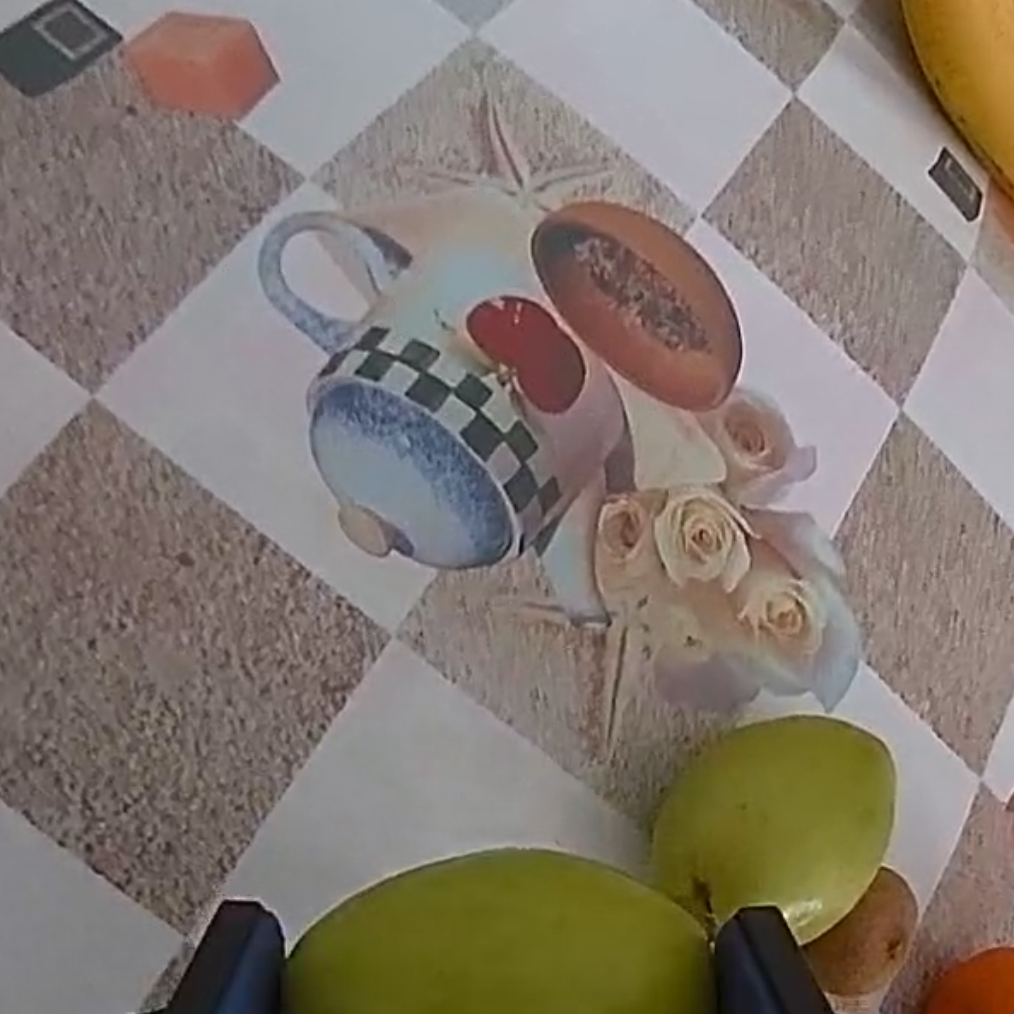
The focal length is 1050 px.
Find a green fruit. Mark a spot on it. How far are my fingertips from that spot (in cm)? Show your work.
Where the fingertips would meet: pixel (484, 923), depth: about 13.1 cm
Green fruit: pixel (501, 1008), depth: about 10.2 cm
Forward = object depth - fingertip depth = 10.2 - 13.1 = -2.9 cm
Right of the fingertips: about 0.2 cm
Down from the fingertips: about 0.1 cm
Distance = sqrt(forward^2 + right^2 + down^2) = sqrt((-2.9)^2 + 0.2^2 + 0.1^2) = 2.9 cm
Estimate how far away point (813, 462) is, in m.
0.23
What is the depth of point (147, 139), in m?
0.18
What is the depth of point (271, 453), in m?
0.18
